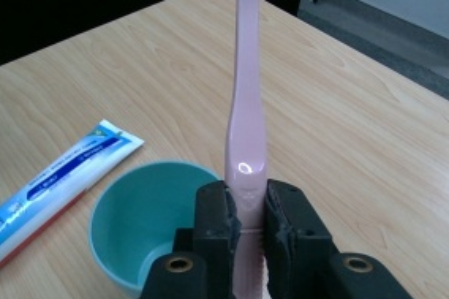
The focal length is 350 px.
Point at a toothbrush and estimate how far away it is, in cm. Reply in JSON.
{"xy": [245, 141], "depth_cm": 10.5}
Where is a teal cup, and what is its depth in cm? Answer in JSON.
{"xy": [146, 206], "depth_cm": 24.9}
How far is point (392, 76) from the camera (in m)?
0.425
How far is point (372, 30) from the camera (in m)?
1.548
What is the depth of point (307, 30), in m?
0.484
